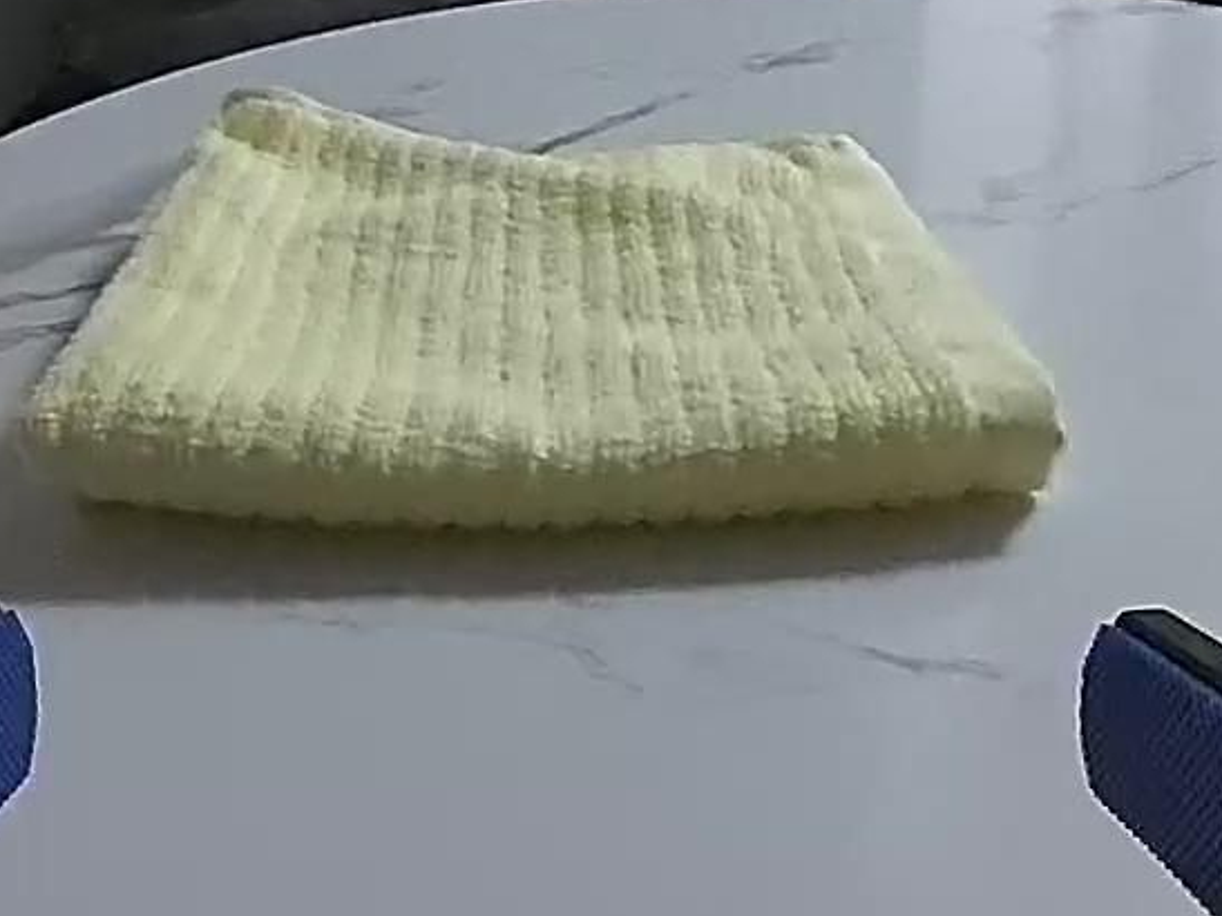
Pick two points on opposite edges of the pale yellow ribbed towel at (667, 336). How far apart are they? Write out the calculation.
True size ≈ 18.0 cm
Endpoints: (104, 293), (1039, 366)
Size in pixels = √((1039 − 104)² + (366 − 293)²) = 938 px
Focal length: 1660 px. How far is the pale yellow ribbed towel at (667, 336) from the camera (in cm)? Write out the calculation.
Depth = focal length × true size ÷ size in pixels = 1660 × 18.0 ÷ 938 = 31.9 cm
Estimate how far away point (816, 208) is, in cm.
38.1
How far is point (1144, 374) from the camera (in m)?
0.33
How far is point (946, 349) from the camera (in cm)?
29.9
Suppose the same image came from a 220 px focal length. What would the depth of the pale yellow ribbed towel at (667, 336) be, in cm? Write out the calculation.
Depth = focal length × true size ÷ size in pixels = 220 × 18.0 ÷ 938 = 4.2 cm
